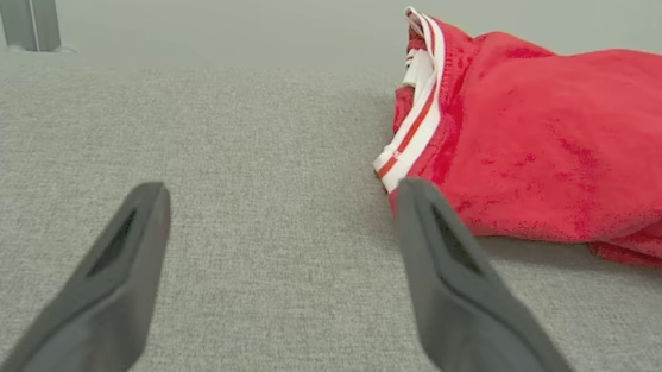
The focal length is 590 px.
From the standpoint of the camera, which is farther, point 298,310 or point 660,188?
point 660,188

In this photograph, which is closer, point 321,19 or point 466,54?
point 466,54

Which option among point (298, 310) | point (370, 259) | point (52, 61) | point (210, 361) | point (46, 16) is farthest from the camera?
point (46, 16)

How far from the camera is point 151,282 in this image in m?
0.091

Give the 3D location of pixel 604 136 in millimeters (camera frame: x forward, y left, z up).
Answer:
(302, -132, 25)

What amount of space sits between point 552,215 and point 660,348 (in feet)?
0.228

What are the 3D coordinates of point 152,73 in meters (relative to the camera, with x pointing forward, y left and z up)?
(0.427, 0.134, 0.085)

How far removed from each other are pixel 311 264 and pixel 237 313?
45mm

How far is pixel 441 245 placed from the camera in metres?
0.094

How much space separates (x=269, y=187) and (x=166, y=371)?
122 millimetres

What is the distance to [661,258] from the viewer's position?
0.295 metres

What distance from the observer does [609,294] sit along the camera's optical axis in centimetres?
29.2

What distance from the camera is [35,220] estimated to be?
267mm

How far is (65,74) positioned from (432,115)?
0.270m

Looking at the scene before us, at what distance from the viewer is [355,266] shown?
278 mm

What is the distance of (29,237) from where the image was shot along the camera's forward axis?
25.9cm

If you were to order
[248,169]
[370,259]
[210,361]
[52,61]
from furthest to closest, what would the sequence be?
[52,61] > [248,169] > [370,259] > [210,361]

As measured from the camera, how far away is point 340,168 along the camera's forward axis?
341mm

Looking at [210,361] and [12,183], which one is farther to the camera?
[12,183]

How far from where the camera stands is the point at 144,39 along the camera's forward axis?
0.781m

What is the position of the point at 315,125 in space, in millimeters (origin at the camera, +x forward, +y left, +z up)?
(381, 11, 39)

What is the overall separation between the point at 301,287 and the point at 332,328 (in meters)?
0.025

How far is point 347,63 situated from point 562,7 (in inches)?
12.31
